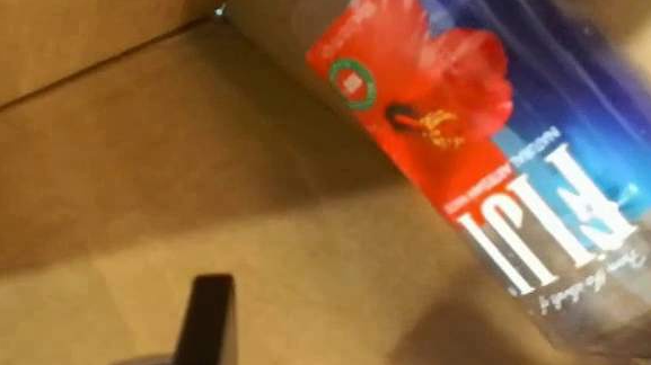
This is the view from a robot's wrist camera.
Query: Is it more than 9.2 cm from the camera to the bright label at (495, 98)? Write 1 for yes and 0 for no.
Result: 1
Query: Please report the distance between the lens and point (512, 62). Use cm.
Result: The depth is 21.4 cm.
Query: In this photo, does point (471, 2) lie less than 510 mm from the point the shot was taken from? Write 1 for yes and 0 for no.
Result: 1
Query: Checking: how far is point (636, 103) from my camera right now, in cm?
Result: It's roughly 22.6 cm from the lens.
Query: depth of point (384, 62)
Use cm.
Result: Around 22.1 cm.
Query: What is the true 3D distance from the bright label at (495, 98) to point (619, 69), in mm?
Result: ~41 mm
